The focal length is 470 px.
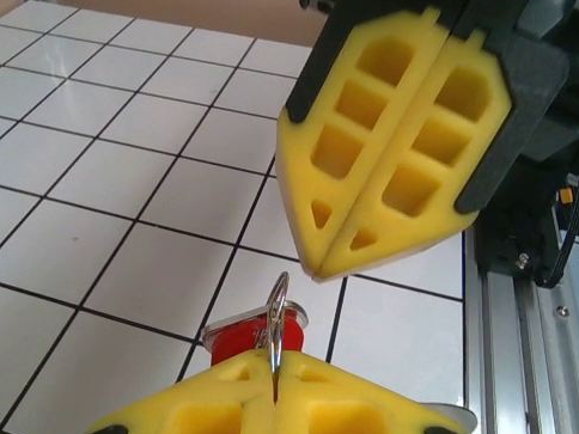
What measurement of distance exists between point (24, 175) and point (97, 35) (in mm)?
311

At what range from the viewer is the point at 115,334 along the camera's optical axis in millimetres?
359

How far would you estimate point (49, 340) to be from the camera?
0.350m

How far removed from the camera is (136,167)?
489mm

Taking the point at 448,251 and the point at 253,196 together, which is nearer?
the point at 448,251

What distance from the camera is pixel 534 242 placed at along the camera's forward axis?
0.439m

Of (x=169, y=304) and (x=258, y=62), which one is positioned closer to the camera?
(x=169, y=304)

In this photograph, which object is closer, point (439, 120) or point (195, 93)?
point (439, 120)

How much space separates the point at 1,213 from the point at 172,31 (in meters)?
0.402

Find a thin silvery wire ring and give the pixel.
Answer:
[276,304]

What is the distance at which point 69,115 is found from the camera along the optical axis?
1.779 feet

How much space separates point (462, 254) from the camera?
0.445 metres

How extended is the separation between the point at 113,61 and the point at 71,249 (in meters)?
0.333

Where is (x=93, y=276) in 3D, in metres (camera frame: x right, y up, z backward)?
(-0.166, -0.051, -0.393)

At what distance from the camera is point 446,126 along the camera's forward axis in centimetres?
10.6

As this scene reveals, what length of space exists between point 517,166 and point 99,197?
1.289 ft

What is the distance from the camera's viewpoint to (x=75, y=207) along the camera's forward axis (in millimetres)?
445

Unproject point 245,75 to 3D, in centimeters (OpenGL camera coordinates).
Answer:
(-5.9, 18.9, -62.7)
